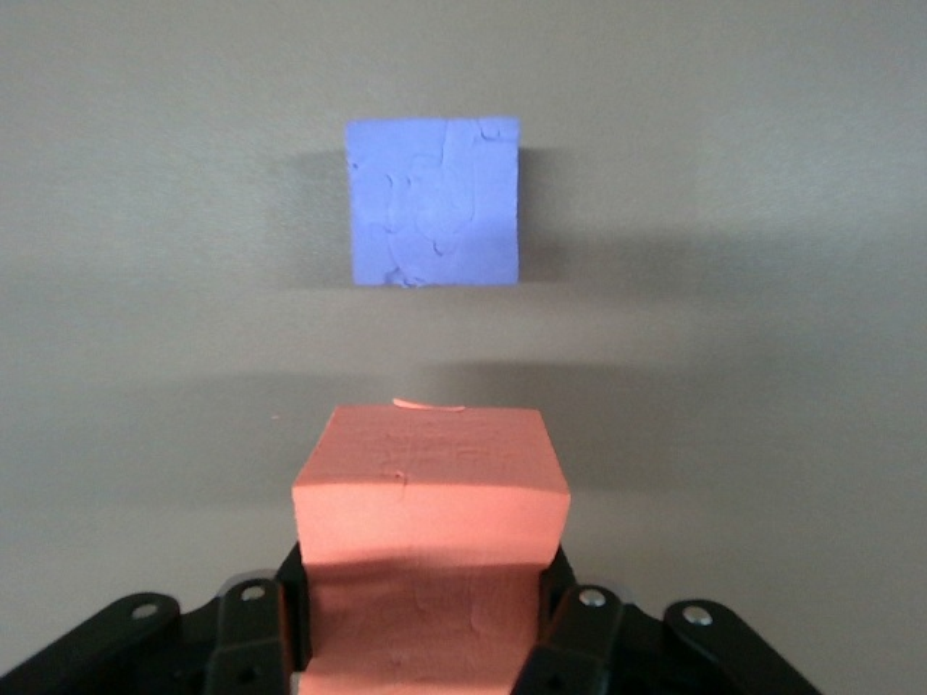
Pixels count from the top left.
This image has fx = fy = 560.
**Question:** Considering only the orange block seen at x=432, y=510 and the purple block seen at x=432, y=180, is the purple block seen at x=432, y=180 in the foreground or the background?
A: the foreground
B: the background
**Answer:** B

**Question:** With y pointing up, when moving the mouse from the orange block seen at x=432, y=510 to the purple block seen at x=432, y=180, is the vertical offset positive or negative?
A: positive
B: negative
**Answer:** A

**Question:** Is `depth(the orange block seen at x=432, y=510) - depth(the purple block seen at x=432, y=180)` positive or negative?
A: positive
B: negative
**Answer:** B

